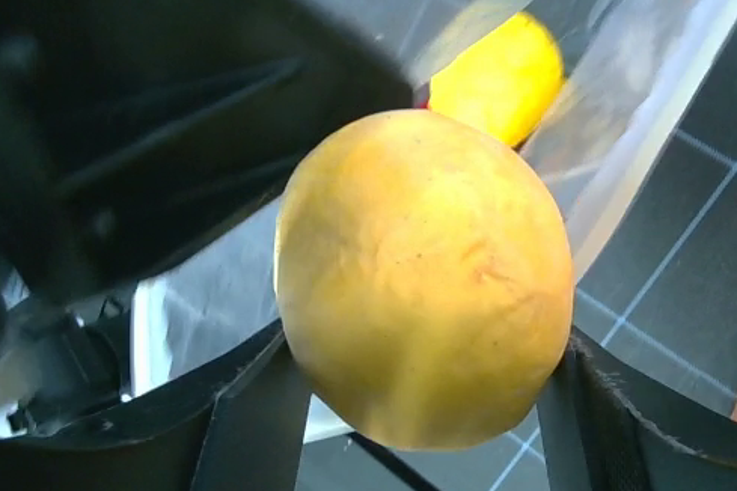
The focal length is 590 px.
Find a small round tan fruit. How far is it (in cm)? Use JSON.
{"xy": [424, 268], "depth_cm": 9.6}
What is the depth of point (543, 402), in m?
0.13
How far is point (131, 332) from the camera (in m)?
0.44
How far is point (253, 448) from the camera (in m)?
0.10
